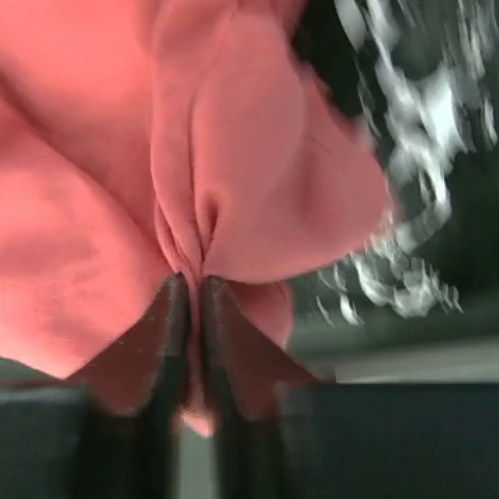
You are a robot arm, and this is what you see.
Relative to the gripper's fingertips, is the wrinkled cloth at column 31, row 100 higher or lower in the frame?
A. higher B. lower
A
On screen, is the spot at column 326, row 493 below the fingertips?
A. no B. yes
B
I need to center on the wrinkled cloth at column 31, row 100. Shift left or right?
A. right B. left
B
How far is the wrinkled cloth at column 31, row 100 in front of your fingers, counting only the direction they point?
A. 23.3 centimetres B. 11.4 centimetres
B
